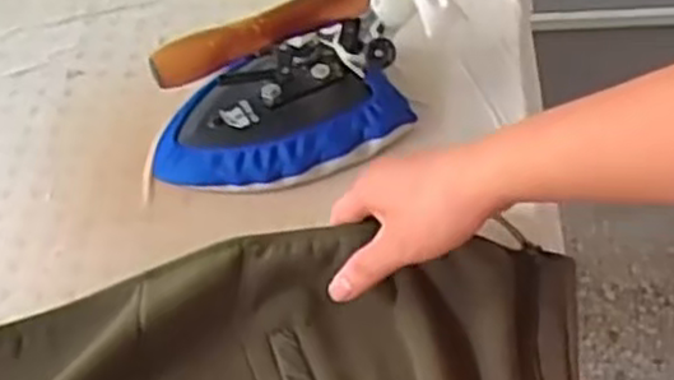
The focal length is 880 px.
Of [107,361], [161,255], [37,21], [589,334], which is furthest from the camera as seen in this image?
[589,334]

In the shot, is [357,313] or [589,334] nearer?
[357,313]

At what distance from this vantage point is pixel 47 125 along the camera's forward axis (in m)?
0.746

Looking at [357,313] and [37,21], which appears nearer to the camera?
[357,313]

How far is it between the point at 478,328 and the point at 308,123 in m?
0.221

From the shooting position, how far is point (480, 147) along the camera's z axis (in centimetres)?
53.0

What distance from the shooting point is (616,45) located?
1567mm

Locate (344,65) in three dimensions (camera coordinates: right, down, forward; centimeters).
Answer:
(0.6, -9.9, 71.3)

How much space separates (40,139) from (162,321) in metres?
0.246

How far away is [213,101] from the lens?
27.69 inches

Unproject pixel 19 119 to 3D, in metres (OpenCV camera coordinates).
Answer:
(-0.272, -0.061, 0.750)

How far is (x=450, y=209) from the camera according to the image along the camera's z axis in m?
0.537

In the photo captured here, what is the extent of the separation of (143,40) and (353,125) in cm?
23.0

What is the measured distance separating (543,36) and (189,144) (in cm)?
100.4

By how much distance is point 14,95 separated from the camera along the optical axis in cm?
76.6

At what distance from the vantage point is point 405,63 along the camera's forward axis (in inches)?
30.36

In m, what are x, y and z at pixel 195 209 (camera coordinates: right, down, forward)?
(-0.111, 0.015, 0.686)

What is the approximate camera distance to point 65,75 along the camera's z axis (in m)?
0.779

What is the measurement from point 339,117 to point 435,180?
6.97 inches

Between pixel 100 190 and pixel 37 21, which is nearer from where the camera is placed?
pixel 100 190

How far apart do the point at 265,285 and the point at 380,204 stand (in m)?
0.101

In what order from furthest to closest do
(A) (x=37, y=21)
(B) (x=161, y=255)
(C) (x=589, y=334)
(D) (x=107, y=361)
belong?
(C) (x=589, y=334) > (A) (x=37, y=21) > (B) (x=161, y=255) > (D) (x=107, y=361)

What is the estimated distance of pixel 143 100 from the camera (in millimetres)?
754
